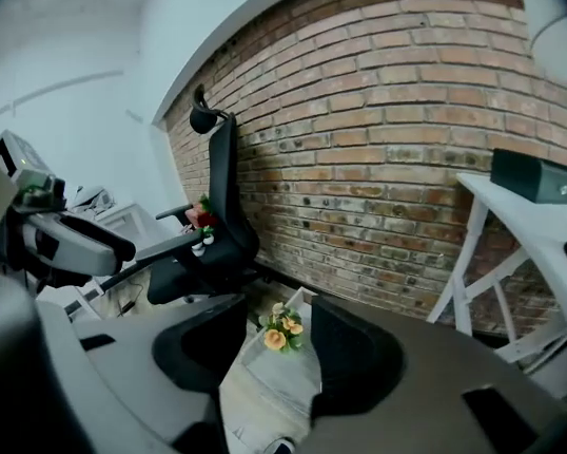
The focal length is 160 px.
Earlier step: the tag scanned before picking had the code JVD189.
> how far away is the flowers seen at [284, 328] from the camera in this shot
13.5 inches from the camera.
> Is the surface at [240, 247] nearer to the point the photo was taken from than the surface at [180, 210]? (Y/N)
Y
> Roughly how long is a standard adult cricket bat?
A standard adult cricket bat is a little under one metre long.
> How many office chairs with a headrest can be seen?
One
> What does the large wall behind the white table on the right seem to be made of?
It seems to be made of bricks.
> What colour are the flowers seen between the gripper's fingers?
Yellow-orange
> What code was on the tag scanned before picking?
JVD189
